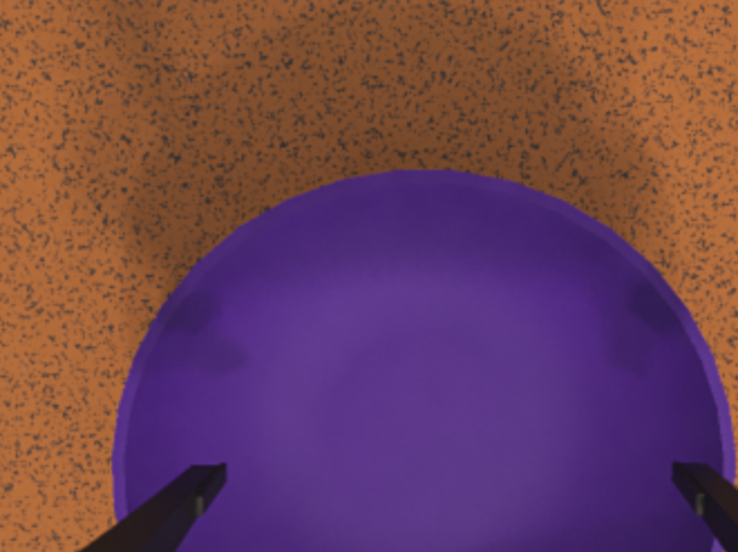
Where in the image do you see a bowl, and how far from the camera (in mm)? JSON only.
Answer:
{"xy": [426, 468], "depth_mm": 194}

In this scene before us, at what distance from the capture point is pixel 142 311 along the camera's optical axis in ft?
0.67

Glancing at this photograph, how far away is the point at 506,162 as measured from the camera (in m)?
0.18

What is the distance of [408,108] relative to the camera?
0.607 ft

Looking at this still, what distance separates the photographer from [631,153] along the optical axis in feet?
0.59

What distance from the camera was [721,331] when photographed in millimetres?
182

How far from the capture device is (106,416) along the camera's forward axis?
0.21m

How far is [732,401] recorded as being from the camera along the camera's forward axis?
185 millimetres

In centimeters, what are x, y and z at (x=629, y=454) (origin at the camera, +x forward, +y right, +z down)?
(17.7, 7.5, 5.1)

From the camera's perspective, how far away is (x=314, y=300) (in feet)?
0.61
